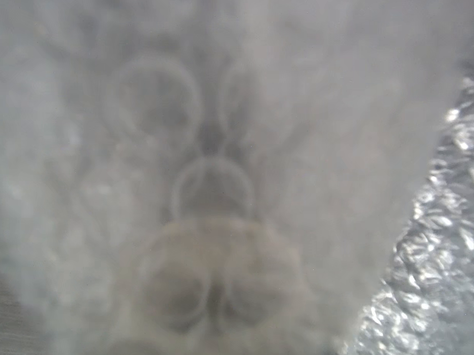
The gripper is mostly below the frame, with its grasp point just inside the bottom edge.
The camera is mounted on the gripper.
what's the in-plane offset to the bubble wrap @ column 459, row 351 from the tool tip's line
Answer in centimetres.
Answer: Right by 10.4 cm, then down by 1.4 cm
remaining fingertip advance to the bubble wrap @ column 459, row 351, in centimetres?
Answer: 0.5 cm
